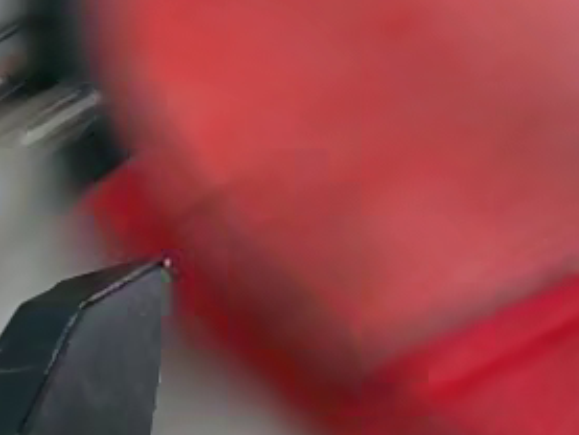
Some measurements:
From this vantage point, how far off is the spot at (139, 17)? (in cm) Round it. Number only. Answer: 16
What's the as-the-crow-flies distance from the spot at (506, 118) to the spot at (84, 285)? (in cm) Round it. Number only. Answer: 13
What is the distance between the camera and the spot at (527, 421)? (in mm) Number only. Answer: 148
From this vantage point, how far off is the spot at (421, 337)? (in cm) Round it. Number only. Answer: 16
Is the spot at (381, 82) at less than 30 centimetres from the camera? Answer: Yep.
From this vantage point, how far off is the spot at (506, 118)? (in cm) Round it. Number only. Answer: 20
